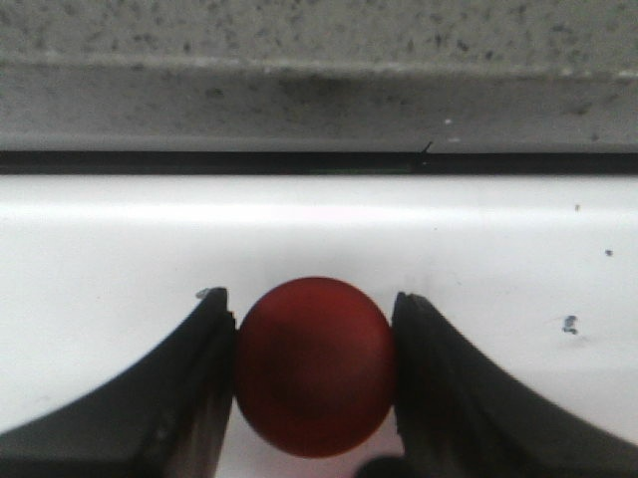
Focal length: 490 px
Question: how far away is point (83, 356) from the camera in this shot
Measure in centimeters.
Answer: about 18.6 centimeters

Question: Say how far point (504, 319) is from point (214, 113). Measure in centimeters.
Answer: about 13.9 centimeters

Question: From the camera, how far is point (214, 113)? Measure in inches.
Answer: about 5.5 inches

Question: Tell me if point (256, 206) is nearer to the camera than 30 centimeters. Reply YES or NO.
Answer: YES

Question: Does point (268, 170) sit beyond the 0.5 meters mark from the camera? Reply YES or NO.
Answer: NO

